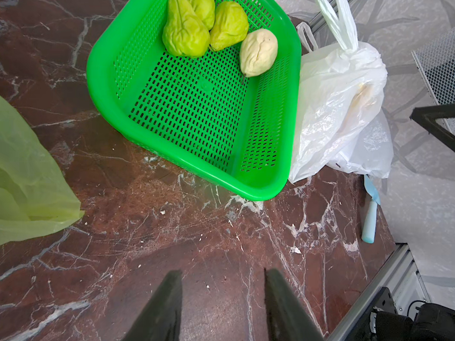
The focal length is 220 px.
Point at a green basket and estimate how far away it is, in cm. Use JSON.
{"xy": [215, 120], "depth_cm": 38.1}
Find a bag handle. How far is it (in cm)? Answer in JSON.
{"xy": [341, 23], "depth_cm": 31.4}
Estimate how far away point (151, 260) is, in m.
0.270
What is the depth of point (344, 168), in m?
0.533
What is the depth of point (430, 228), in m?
0.615
